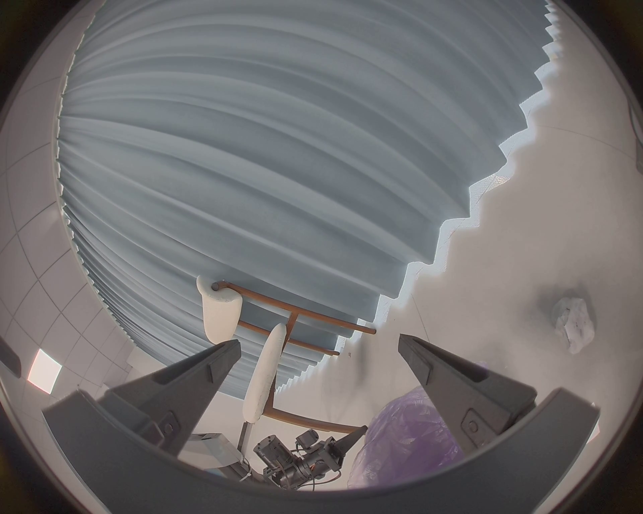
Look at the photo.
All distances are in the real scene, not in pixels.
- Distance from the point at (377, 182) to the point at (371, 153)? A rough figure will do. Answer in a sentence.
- Measured in 3D, the distance from the point at (371, 153) to the point at (377, 182) is 11 centimeters.
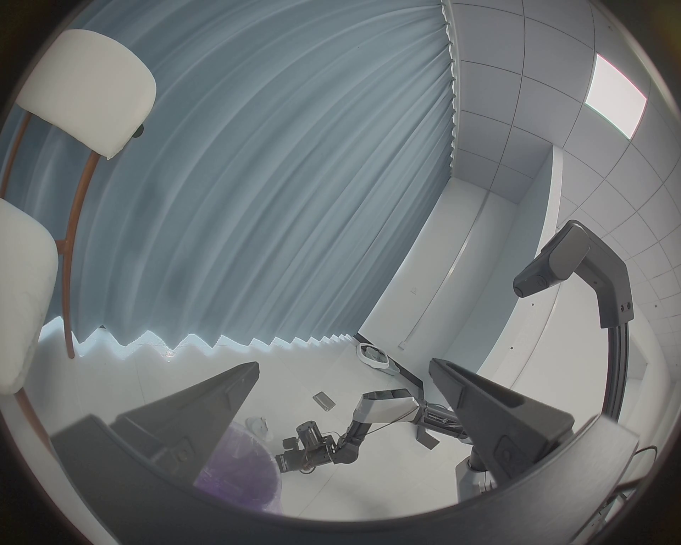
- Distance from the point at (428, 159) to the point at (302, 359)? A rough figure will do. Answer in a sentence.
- Measured in 3D, the distance from the point at (302, 359) to the point at (428, 159) is 204 centimeters.
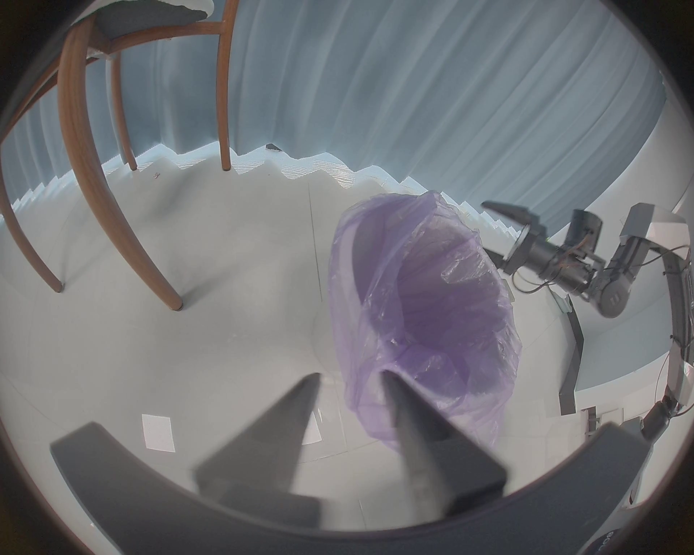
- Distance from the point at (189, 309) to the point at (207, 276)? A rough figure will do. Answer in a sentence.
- Measured in 3D, the distance from the point at (207, 276) to the point at (189, 309) is 8 centimeters.
